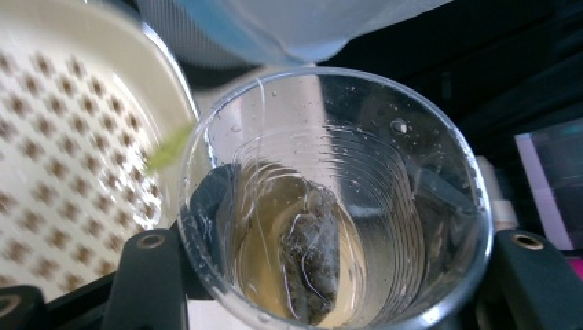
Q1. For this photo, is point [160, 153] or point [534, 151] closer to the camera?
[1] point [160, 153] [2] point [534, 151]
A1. [1] point [160, 153]

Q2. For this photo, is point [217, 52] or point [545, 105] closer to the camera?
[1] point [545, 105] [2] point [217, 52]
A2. [2] point [217, 52]

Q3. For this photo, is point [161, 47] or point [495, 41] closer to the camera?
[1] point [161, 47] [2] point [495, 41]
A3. [1] point [161, 47]

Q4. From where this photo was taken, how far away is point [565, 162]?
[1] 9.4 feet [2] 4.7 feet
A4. [2] 4.7 feet

